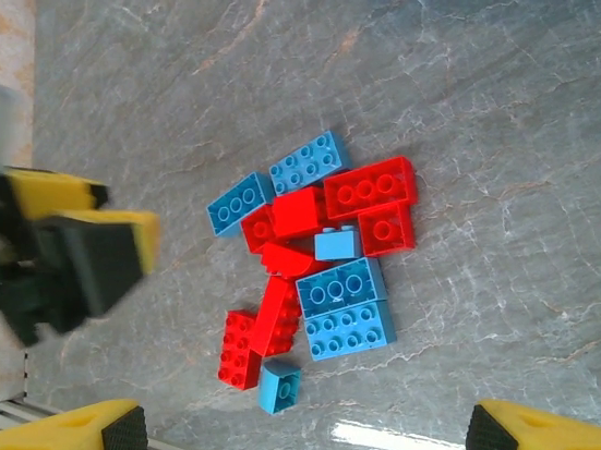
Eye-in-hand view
I'm about to grab the small blue lego seen at column 320, row 158. How wide is it in cm? The true width of the small blue lego seen at column 320, row 158 is 3.1 centimeters.
To grasp the red lego seen at column 385, row 182, what opening width is needed in cm? The span of the red lego seen at column 385, row 182 from edge to edge is 3.0 centimeters.
how long is the thing, the red lego seen at column 385, row 182
Answer in cm. The true length of the red lego seen at column 385, row 182, not its pixel size, is 6.6 centimeters.
Checking: how far is the red lego seen at column 385, row 182 from my camera right now in cm? The red lego seen at column 385, row 182 is at a depth of 30.2 centimeters.
The red lego seen at column 385, row 182 from the small blue lego seen at column 320, row 158, distance in cm? The actual distance between the red lego seen at column 385, row 182 and the small blue lego seen at column 320, row 158 is close to 6.0 centimeters.
What's the distance from my viewpoint to the small blue lego seen at column 320, row 158 in cm? The camera sees the small blue lego seen at column 320, row 158 at a depth of 33.4 centimeters.
Before I go further, how long is the small blue lego seen at column 320, row 158 in cm? The longest side of the small blue lego seen at column 320, row 158 is approximately 6.4 centimeters.
